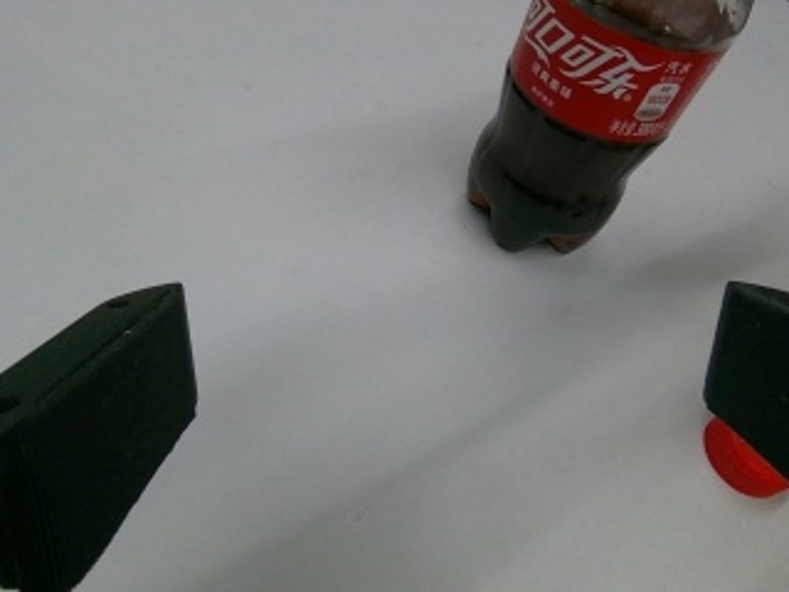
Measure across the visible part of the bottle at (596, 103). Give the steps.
True size ~ 5.8 cm
Edge pixels: (516, 46), (657, 146)
Size in the image = sqrt((657 - 516)**2 + (146 - 46)**2) = 173 px
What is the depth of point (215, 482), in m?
0.153
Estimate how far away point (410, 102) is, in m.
0.272
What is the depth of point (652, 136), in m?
0.177
